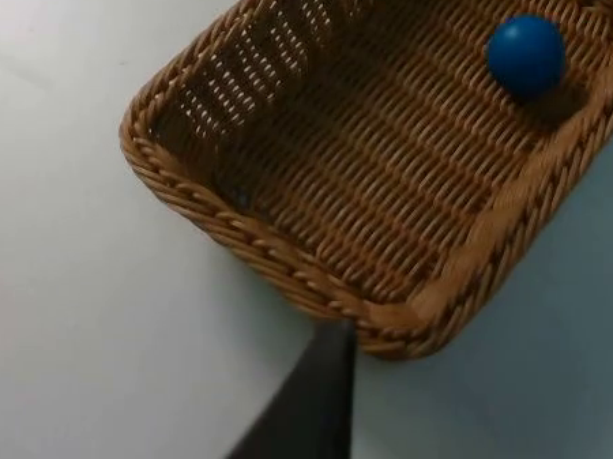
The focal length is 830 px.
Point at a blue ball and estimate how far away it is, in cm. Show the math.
Position in the image: (525, 51)
Endpoints: (508, 19), (544, 91)
Size in the image = √((544 - 508)² + (91 - 19)²) = 80 px
Actual size ≈ 4.4 cm
Depth = focal length × actual size / size in the image = 830 × 4.4 / 80 = 45.7 cm
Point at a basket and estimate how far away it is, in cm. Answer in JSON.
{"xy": [334, 132], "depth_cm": 46.9}
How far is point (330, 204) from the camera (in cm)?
44.7
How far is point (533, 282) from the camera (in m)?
0.433
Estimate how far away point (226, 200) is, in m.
0.448
